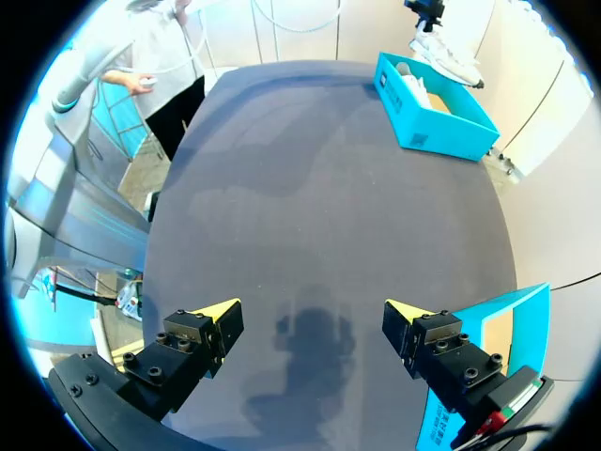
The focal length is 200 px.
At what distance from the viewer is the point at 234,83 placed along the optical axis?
585mm

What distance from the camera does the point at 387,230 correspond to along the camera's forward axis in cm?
37.1

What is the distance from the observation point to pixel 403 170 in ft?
1.379

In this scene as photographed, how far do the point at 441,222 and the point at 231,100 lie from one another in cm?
73.8

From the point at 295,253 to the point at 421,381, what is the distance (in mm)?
373

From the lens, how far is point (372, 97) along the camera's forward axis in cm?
52.5

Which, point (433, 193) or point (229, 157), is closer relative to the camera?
point (433, 193)

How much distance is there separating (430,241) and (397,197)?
0.118 m

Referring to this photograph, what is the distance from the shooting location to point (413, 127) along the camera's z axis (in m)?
0.374

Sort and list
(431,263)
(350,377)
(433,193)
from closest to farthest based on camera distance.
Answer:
1. (350,377)
2. (431,263)
3. (433,193)

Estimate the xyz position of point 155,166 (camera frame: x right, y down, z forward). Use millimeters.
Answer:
(-1591, -648, 1442)

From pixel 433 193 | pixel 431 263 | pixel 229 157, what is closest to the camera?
pixel 431 263

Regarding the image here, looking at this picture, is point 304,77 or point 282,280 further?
point 304,77

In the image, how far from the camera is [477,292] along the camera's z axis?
0.319m

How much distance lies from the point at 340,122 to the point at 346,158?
0.133 m

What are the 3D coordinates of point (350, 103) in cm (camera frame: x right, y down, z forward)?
(11.4, -38.9, 50.8)

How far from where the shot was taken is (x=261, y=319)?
319 mm

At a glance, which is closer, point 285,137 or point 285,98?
point 285,137

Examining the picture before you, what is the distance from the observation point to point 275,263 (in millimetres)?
353

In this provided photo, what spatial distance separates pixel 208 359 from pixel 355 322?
0.296m

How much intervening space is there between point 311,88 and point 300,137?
26.0 cm

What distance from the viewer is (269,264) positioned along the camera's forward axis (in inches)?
13.88

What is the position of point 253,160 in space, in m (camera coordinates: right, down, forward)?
(-0.143, -0.168, 0.434)
